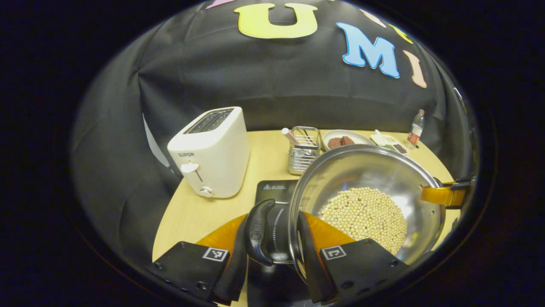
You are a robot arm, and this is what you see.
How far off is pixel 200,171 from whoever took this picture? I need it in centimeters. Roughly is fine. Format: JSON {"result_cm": 24}
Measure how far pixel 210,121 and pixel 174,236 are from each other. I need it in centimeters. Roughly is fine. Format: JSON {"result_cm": 33}
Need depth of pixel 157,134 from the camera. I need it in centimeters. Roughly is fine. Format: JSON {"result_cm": 54}
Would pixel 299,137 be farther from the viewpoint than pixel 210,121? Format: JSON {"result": true}
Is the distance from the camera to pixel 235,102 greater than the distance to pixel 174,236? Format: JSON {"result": true}
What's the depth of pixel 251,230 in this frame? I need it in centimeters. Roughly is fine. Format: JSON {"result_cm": 10}
